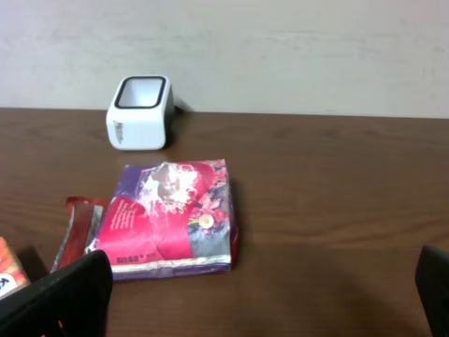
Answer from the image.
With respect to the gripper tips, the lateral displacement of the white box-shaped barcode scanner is 179 mm to the left.
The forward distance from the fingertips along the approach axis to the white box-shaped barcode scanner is 382 mm.
